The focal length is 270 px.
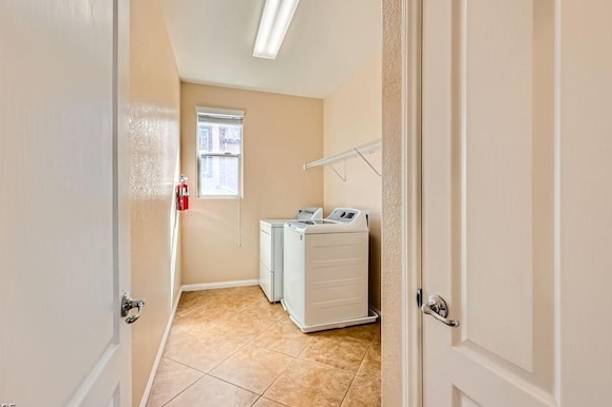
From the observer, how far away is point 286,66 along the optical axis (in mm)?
2987

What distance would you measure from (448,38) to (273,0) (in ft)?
5.50

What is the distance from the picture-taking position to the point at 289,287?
282 cm

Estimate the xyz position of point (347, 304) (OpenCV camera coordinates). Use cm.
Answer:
(39, 96, 261)

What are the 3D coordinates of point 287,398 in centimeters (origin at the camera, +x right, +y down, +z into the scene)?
(-12, 118, 165)

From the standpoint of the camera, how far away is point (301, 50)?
2.65m

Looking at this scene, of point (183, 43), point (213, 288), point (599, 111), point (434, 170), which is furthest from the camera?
point (213, 288)

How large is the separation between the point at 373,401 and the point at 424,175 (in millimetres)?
1505

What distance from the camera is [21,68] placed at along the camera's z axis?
14.7 inches

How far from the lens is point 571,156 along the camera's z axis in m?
0.52

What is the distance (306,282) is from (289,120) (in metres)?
2.42

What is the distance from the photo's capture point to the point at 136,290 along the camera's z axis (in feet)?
4.44

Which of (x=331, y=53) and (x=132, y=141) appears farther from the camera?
(x=331, y=53)

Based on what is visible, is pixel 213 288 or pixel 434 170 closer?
pixel 434 170

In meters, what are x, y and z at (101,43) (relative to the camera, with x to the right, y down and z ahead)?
(-0.51, -0.40, 0.63)

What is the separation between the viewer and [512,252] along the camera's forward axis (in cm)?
62

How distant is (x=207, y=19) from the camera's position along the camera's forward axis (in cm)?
213

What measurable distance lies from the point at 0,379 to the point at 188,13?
2.51m

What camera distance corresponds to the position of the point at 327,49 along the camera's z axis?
2650mm

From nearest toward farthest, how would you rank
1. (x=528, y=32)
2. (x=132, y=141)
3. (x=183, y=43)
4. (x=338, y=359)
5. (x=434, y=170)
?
(x=528, y=32) → (x=434, y=170) → (x=132, y=141) → (x=338, y=359) → (x=183, y=43)

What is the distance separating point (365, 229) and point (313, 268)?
66 cm

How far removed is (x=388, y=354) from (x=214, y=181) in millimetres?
3163

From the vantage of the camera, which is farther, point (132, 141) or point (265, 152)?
point (265, 152)
